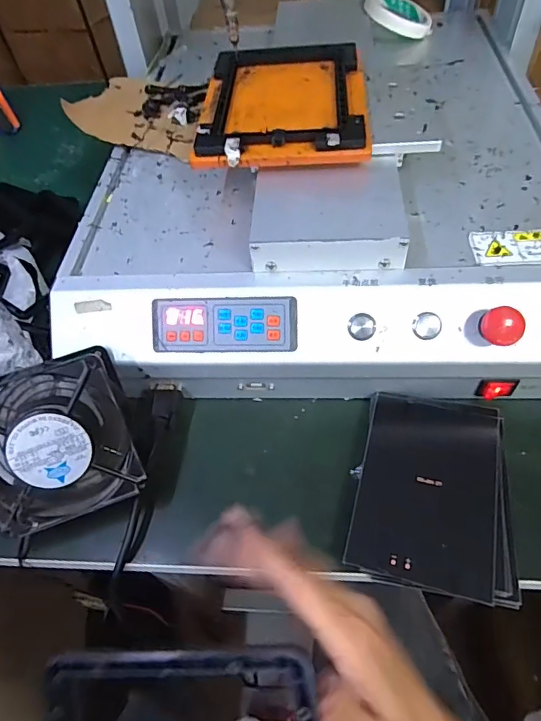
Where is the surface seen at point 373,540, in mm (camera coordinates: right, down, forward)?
(76, 134, 349)

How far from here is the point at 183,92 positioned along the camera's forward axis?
55.1 centimetres

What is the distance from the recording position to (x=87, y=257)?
0.412m

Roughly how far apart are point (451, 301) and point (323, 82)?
264 millimetres

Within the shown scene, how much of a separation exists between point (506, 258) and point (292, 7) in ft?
1.596

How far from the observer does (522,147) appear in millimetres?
451

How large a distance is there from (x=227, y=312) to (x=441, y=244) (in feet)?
0.600

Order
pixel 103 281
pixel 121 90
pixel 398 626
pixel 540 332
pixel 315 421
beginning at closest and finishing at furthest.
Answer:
pixel 540 332 < pixel 103 281 < pixel 315 421 < pixel 398 626 < pixel 121 90

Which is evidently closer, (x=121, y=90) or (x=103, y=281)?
(x=103, y=281)

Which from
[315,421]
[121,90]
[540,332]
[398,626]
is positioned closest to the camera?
[540,332]

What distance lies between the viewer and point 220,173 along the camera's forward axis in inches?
18.36

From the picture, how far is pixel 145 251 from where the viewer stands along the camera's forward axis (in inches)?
16.10

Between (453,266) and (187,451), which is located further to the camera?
(187,451)

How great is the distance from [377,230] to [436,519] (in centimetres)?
22.3

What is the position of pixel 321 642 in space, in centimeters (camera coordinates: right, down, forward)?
(2.5, 13.6, 22.6)

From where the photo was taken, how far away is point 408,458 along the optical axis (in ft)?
1.258

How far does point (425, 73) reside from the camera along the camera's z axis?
555mm

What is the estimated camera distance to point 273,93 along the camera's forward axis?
1.494ft

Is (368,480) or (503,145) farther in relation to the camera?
(503,145)

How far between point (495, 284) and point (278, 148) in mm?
206

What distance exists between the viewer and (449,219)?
0.399 m

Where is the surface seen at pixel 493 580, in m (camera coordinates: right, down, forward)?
(0.155, 0.153, 0.326)

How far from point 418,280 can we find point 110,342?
0.826 feet
